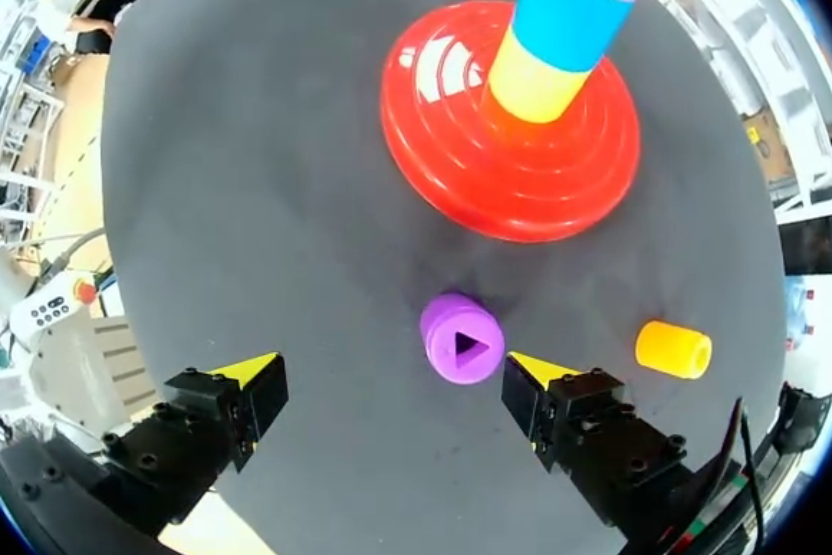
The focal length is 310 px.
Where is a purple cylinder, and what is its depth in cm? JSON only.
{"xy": [461, 337], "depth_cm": 11.5}
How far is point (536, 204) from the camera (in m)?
0.140
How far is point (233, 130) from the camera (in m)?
0.179
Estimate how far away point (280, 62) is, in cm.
18.1
